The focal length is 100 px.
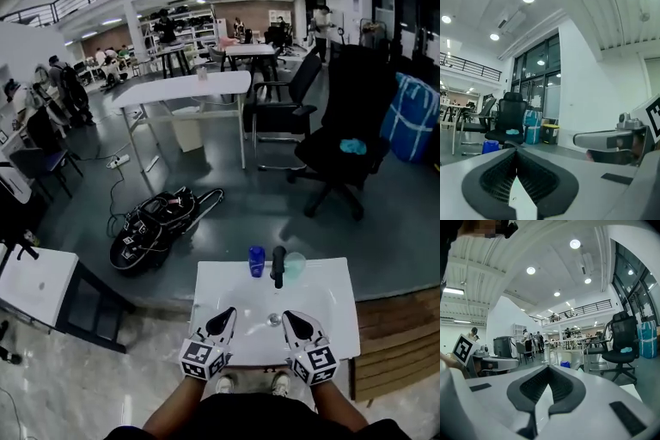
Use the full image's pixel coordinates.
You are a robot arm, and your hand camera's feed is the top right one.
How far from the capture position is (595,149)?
0.168 meters

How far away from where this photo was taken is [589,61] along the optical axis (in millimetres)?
2679

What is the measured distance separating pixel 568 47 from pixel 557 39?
1239mm

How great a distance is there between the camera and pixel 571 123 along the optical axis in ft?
9.320

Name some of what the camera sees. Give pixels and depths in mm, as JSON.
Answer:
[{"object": "blue cup", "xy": [491, 146], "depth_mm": 252}]

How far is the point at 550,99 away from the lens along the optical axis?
3.735 m

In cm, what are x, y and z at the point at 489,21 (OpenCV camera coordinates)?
(-260.3, -447.4, 294.2)

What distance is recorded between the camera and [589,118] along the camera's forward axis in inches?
101.59

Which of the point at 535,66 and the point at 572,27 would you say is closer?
the point at 572,27

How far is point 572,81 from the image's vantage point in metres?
2.953

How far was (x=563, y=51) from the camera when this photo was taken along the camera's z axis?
10.492 ft

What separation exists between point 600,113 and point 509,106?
2.145 m

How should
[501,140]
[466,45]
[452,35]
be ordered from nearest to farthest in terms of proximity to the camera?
1. [501,140]
2. [452,35]
3. [466,45]

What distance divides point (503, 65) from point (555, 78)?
4.276 m

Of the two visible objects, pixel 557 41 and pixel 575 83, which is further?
pixel 557 41

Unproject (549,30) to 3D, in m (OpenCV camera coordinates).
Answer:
(0.258, -3.401, 3.524)

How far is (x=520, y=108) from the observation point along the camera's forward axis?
5.099 ft

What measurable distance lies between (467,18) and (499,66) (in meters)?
3.637
